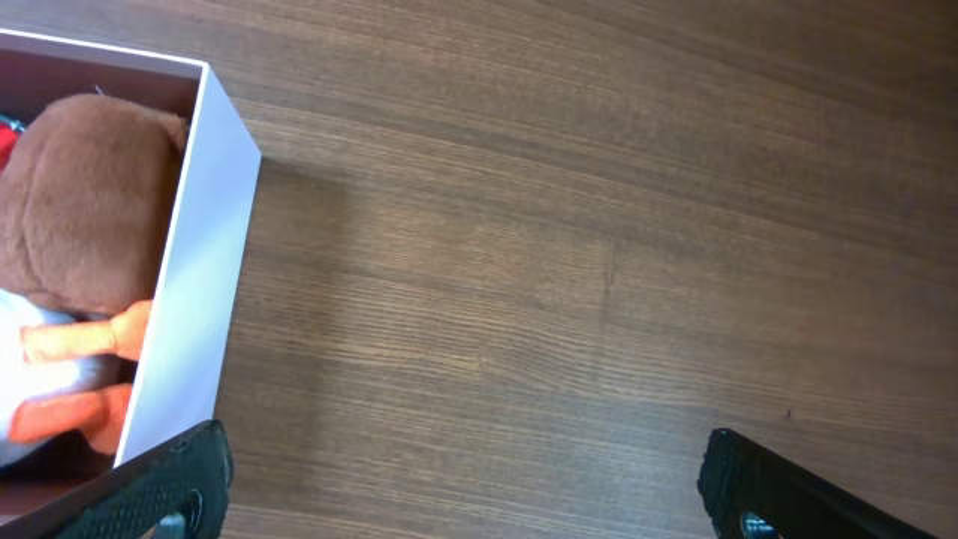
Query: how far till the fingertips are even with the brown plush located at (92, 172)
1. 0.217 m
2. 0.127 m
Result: 2.
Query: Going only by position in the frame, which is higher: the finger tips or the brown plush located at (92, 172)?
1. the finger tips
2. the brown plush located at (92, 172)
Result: 2.
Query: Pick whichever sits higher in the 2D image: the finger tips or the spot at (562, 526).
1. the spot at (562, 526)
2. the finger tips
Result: 2.
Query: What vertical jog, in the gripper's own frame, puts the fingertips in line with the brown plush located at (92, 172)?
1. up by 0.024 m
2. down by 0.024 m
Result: 1.
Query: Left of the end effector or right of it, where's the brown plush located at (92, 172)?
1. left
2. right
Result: 1.
